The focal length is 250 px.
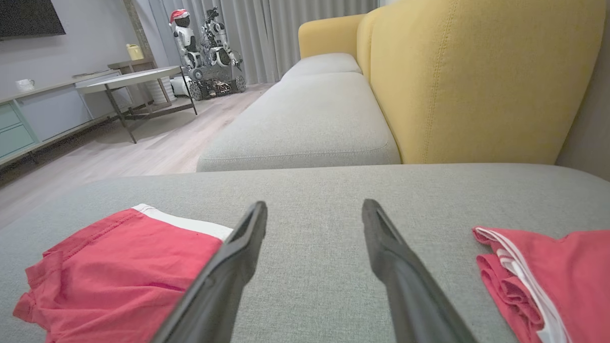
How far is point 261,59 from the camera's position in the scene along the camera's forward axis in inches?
142.98

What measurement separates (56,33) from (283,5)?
2410mm

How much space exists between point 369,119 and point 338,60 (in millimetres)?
1582

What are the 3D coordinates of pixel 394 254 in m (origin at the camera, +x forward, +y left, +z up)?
(0.076, -0.028, -0.026)

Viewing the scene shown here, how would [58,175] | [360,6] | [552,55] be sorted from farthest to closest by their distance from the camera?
[360,6] > [58,175] > [552,55]

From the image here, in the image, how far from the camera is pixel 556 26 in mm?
383

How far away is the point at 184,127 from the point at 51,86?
97.2 centimetres

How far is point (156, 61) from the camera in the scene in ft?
11.167

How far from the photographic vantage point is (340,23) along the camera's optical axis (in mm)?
2545

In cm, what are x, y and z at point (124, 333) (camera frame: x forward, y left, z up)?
(18.7, 14.5, -12.9)

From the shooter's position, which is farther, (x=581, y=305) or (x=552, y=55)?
(x=552, y=55)

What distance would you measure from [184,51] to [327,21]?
194.9 centimetres

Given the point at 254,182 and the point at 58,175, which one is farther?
the point at 58,175

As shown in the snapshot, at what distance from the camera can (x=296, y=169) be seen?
1.593 feet

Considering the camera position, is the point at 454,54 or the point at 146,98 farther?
the point at 146,98

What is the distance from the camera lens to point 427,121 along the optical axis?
0.517m

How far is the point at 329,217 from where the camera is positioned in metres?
0.318

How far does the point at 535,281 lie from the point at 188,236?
0.322m

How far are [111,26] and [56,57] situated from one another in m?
0.845

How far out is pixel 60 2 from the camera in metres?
2.291

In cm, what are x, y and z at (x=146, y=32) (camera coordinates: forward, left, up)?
(326.6, 202.9, 177.8)

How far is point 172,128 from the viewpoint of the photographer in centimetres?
223.6

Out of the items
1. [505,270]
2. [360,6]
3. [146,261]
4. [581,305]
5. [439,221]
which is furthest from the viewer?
[360,6]
